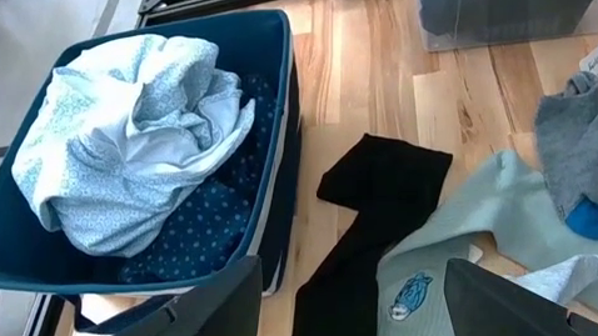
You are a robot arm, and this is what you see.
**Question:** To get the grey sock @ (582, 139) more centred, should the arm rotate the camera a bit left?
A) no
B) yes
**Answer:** A

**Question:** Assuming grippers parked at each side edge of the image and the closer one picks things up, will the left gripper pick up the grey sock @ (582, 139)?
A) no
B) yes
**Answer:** A

